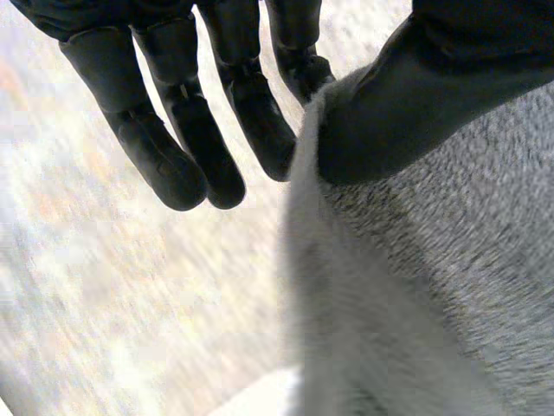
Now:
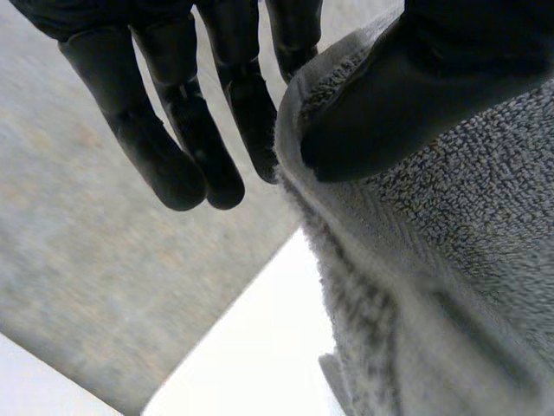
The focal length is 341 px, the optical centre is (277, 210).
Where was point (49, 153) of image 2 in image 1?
[99, 173]
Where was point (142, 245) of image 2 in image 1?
[165, 298]
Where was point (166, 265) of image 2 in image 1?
[184, 328]
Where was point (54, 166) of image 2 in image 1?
[99, 188]
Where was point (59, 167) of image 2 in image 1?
[104, 190]
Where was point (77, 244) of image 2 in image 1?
[95, 279]
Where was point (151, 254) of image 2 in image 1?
[171, 311]
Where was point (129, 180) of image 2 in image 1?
[173, 222]
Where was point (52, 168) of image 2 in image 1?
[96, 189]
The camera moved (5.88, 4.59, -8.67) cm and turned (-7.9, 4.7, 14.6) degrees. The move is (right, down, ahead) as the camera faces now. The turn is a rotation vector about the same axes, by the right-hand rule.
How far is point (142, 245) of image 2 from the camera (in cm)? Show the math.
Match in image 1: (165, 298)
Lens distortion: small
Without the rotation = (165, 298) rotated by (7.9, -4.7, -14.6) degrees = (158, 280)
Shift in y = 280 − 245 = 35 px
Pixels from centre = 280 − 210 = 70 px
Depth = (focal length × move down − pixels from centre × move ahead) ÷ shift = (341 × 4.59 − 70 × (-8.67)) ÷ 35 = (1565.19 − (-606.9)) ÷ 35 = 2172.09 ÷ 35 = 62.1 cm
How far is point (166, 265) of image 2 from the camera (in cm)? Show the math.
Match in image 1: (184, 328)
Lens distortion: small
Without the rotation = (184, 328) rotated by (7.9, -4.7, -14.6) degrees = (185, 302)
Shift in y = 302 − 265 = 37 px
Pixels from centre = 302 − 210 = 92 px
Depth = (focal length × move down − pixels from centre × move ahead) ÷ shift = (341 × 4.59 − 92 × (-8.67)) ÷ 37 = (1565.19 − (-797.64)) ÷ 37 = 2362.83 ÷ 37 = 63.9 cm
